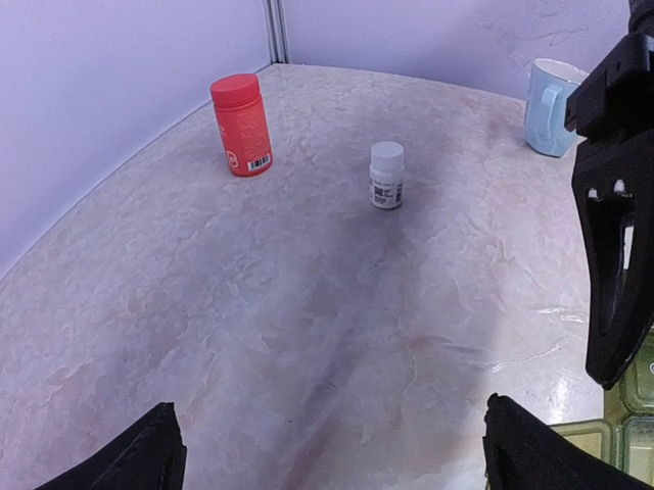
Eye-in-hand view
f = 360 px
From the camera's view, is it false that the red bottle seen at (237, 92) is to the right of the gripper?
yes
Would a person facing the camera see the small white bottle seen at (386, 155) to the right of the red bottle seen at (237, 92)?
no
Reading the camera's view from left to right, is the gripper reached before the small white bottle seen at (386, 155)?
yes
